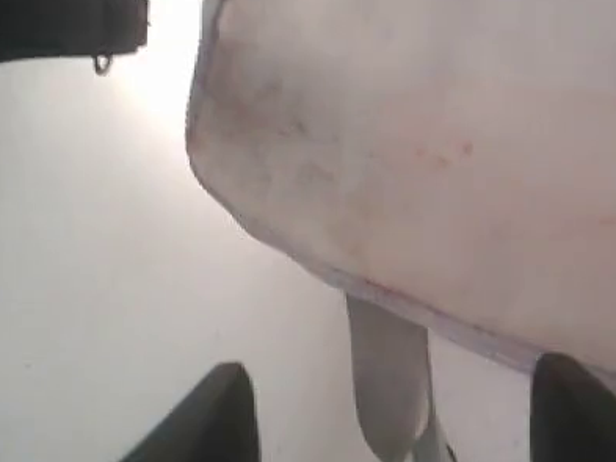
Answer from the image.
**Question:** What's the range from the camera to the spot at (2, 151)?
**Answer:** approx. 0.785 m

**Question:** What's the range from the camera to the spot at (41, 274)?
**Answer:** approx. 0.660 m

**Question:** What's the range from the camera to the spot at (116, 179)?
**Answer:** approx. 0.607 m

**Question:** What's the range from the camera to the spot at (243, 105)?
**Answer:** approx. 0.345 m

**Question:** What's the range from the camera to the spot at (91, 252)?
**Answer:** approx. 0.608 m

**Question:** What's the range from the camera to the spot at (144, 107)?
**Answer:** approx. 0.601 m

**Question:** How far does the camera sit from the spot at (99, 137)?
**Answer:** approx. 0.643 m

